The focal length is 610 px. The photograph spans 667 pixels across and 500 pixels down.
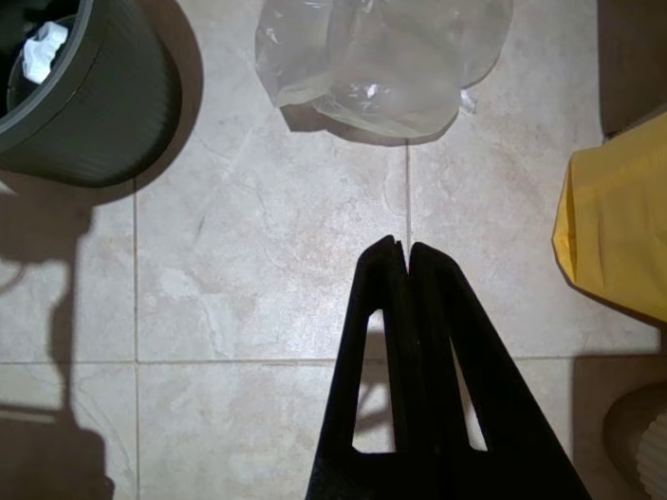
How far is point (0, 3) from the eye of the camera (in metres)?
0.645

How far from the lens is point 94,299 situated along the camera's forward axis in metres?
0.698

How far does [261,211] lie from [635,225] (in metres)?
0.386

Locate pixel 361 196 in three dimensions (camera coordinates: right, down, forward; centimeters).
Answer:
(3.1, -5.8, 69.0)

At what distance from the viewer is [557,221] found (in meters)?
0.668

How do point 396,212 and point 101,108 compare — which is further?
point 396,212

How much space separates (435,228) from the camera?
68.3 centimetres

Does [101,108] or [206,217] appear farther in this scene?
[206,217]

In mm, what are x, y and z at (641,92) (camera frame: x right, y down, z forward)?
(348, -177, 684)

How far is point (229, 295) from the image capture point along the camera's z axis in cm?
69.0

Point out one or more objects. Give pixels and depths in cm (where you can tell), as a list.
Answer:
- bin (126, 95): 55.0 cm
- bag (380, 37)

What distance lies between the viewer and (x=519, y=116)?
68.7 centimetres

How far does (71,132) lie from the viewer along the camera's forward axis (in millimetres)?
506

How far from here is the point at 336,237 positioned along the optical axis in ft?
2.258

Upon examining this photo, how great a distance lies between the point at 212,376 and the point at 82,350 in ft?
0.489

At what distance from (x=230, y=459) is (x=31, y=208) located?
36.1cm

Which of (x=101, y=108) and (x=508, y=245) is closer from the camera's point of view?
(x=101, y=108)

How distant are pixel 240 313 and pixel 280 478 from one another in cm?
18.8
